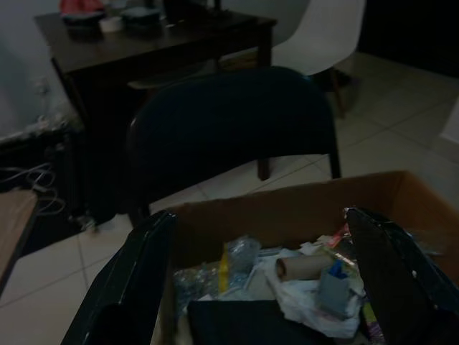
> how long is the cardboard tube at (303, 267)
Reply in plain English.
Around 3.6 inches long.
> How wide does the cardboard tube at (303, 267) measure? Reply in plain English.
Maybe 1.6 inches.
